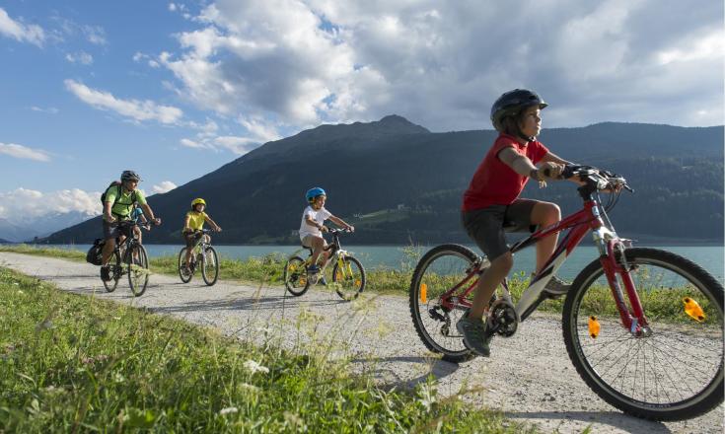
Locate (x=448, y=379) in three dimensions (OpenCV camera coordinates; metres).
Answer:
(0.73, 1.37, 3.56)

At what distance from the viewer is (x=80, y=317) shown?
14.9 feet

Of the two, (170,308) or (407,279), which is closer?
(170,308)

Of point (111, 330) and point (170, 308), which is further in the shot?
point (170, 308)

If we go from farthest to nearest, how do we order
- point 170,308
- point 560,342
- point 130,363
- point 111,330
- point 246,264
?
point 246,264, point 170,308, point 560,342, point 111,330, point 130,363

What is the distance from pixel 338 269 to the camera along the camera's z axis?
32.2 feet

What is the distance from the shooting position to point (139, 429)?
174 centimetres

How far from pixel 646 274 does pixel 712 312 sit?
615 millimetres

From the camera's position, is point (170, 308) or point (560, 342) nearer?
point (560, 342)

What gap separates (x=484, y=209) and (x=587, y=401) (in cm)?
172

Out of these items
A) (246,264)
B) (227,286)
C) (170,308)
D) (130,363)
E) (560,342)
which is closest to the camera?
(130,363)

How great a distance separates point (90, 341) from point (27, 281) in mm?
7664

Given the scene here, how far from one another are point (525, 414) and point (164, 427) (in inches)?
89.2

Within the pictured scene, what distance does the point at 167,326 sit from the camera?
4492 mm

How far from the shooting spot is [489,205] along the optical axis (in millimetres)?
3891

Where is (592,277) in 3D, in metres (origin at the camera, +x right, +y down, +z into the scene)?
(1.77, 0.47, 3.24)

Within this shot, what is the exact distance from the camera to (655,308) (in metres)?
6.19

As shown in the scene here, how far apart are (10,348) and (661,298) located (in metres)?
8.09

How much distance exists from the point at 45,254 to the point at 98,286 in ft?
57.4

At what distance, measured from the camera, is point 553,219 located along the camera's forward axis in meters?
3.62

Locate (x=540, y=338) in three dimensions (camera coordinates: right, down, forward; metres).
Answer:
(2.15, 1.48, 5.10)

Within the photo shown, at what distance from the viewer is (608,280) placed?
125 inches

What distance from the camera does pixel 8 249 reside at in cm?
2889
